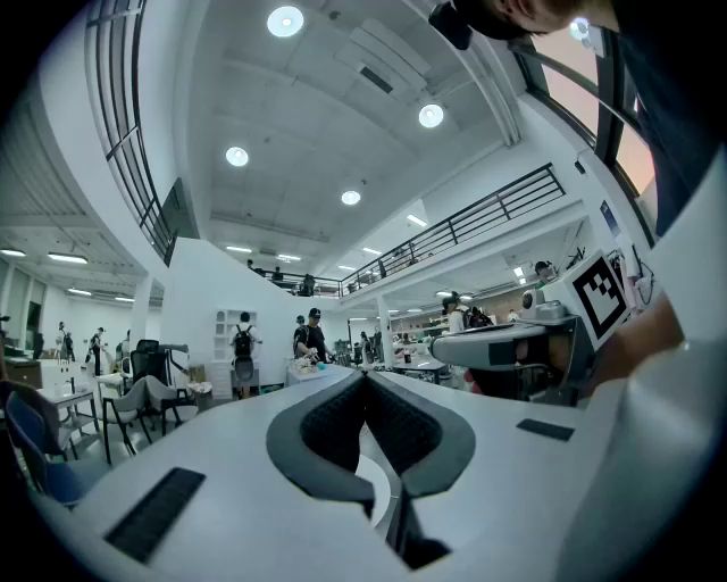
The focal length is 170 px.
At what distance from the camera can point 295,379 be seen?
1.815 metres

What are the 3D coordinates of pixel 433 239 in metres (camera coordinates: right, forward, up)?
(2.036, 4.771, 1.365)

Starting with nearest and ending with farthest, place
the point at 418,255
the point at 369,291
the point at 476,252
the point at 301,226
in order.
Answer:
the point at 476,252
the point at 418,255
the point at 369,291
the point at 301,226

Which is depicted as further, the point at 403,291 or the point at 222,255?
the point at 403,291

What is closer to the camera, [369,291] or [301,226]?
[369,291]

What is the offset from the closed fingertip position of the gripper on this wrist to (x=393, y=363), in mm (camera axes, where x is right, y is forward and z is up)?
(922, 5039, -2439)

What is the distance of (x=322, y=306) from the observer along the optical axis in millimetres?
6987

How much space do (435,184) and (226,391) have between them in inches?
304.03

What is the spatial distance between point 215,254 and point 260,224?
3.666 meters

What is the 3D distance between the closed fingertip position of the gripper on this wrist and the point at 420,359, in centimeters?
264.7

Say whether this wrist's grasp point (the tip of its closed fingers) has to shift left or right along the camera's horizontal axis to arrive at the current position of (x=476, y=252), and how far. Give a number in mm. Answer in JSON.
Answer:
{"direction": "right", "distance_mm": 2590}

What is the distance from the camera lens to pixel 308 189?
18.148 feet

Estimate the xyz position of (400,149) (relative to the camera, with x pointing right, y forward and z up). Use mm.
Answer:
(1084, 4316, 4107)

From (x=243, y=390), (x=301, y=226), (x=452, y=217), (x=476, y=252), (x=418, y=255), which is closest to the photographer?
(x=243, y=390)

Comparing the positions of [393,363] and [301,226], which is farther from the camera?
[301,226]

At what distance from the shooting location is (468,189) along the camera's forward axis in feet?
12.982

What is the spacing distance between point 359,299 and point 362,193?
4.085 metres

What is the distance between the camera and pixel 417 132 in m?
3.790

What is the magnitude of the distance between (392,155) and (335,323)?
7.322m

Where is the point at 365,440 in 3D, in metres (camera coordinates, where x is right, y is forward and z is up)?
(0.008, 1.590, -1.810)

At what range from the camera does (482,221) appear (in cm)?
365.9

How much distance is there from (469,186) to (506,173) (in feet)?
3.454

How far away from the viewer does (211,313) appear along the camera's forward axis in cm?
332.6

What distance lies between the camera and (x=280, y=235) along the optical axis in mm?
7860

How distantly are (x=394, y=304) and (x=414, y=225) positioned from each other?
3747mm

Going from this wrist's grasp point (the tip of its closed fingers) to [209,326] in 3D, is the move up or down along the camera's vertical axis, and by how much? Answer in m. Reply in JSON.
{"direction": "down", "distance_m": 0.938}

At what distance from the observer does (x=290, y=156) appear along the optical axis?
4176 mm
